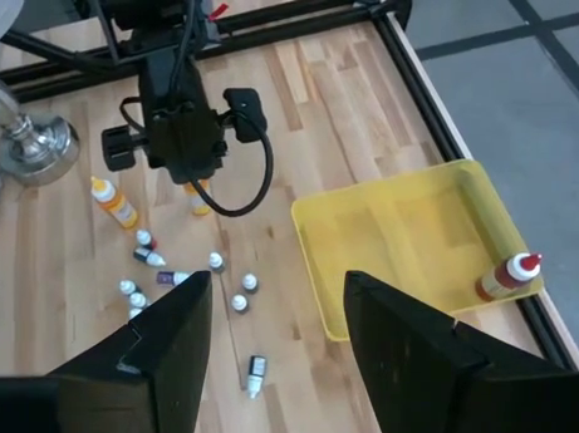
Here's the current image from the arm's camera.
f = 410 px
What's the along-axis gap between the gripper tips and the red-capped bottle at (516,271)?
Around 29.4 cm to go.
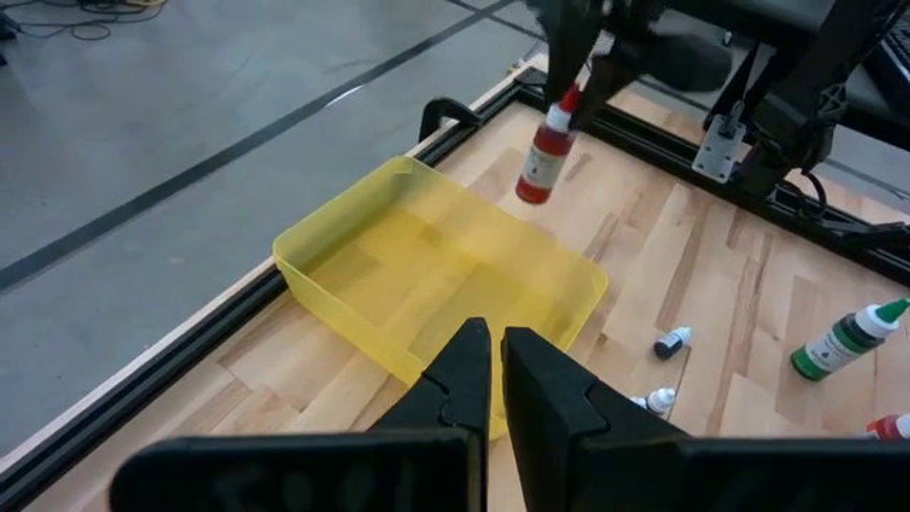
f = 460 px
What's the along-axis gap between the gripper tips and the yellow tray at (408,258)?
Around 36.4 cm to go.
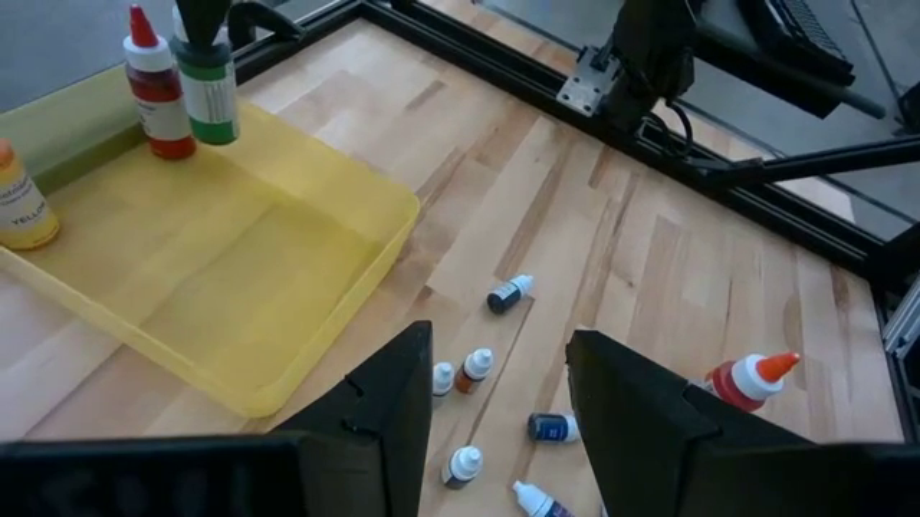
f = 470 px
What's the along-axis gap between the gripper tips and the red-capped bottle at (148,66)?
Around 25.5 cm to go.
